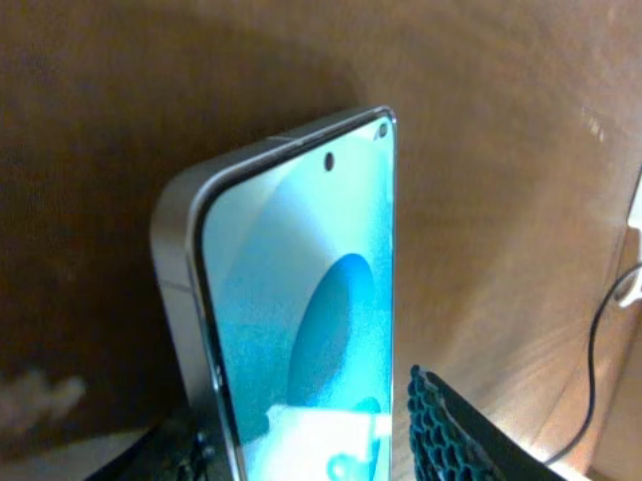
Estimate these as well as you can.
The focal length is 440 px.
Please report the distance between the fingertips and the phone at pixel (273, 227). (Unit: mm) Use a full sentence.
The gap from the gripper tips to the phone at pixel (273, 227) is around 42 mm.

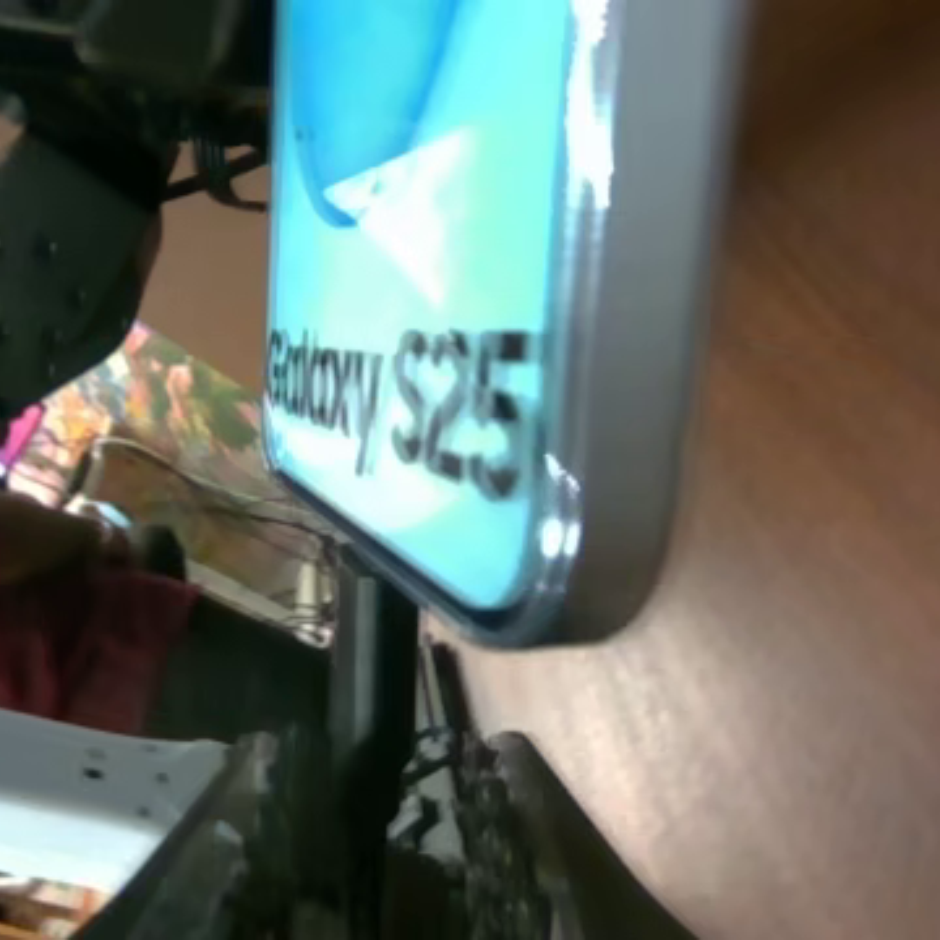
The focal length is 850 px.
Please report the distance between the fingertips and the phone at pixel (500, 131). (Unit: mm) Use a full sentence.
The gap from the gripper tips to the phone at pixel (500, 131) is around 72 mm.

